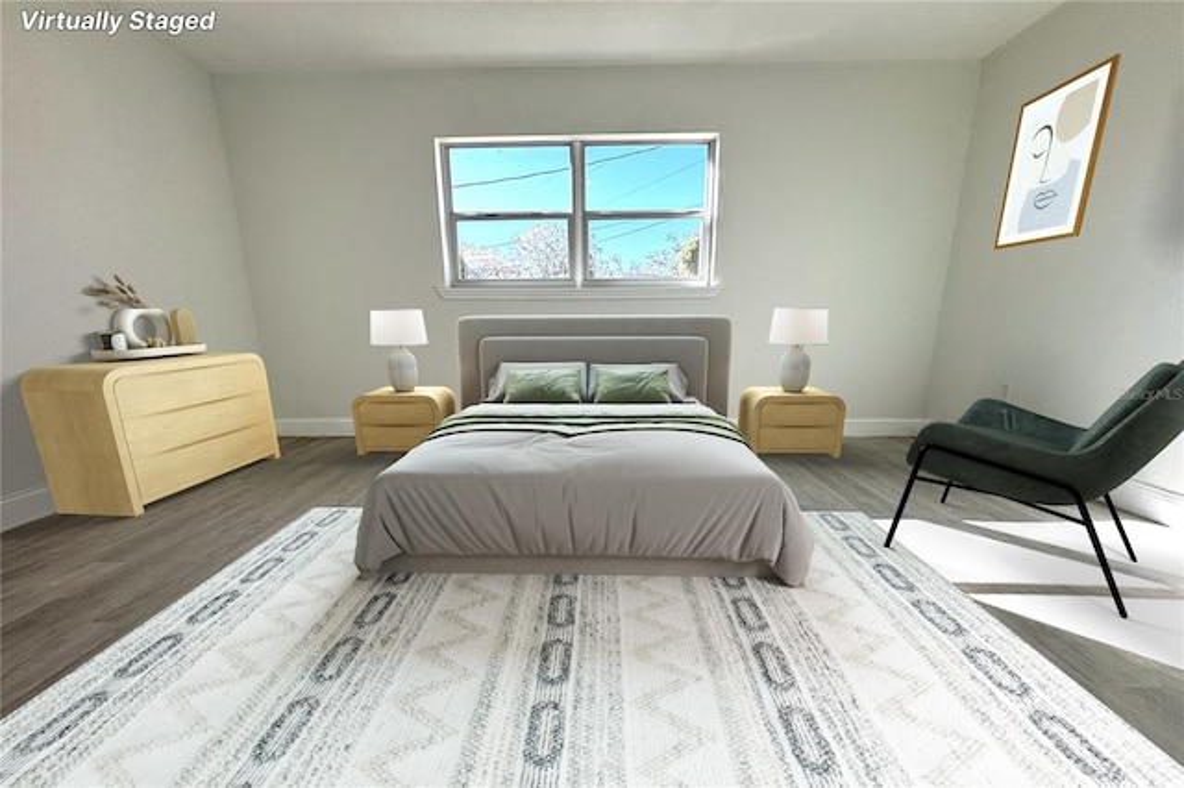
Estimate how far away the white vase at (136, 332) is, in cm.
283.8
